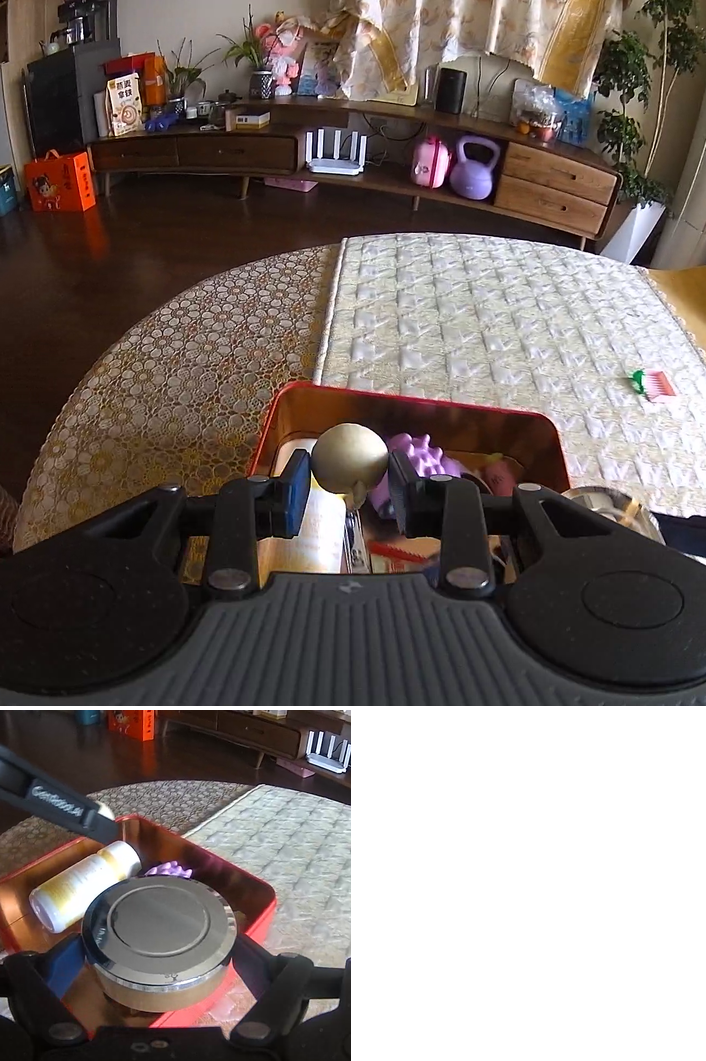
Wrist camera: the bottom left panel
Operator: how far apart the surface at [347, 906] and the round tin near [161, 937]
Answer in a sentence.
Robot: I'd say 290 mm.
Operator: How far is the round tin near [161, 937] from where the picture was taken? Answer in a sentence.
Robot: I'd estimate 119 mm.
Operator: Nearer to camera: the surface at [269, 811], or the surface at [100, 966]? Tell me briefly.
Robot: Going with the surface at [100, 966].
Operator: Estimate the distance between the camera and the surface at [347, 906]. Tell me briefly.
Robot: 326 mm.
